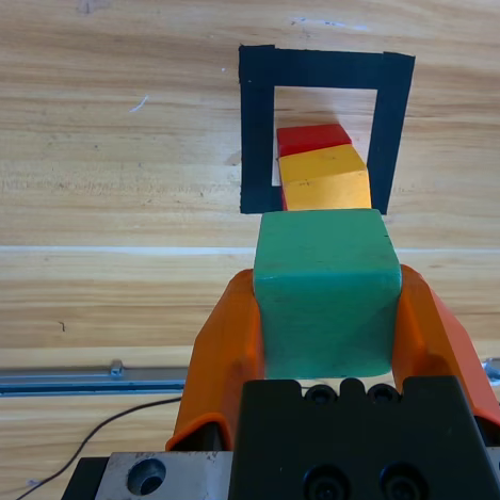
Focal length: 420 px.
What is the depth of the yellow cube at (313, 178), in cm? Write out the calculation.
Real size ≈ 4.0 cm
Opposite edges: (281, 181), (366, 175)
Size in the image = √((366 - 281)² + (181 - 175)²) = 85 px
Distance from the camera = focal length · real size / size in the image = 420 · 4.0 / 85 = 19.8 cm
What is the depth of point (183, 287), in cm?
31.2
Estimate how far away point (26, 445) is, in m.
0.383
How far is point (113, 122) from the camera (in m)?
0.249
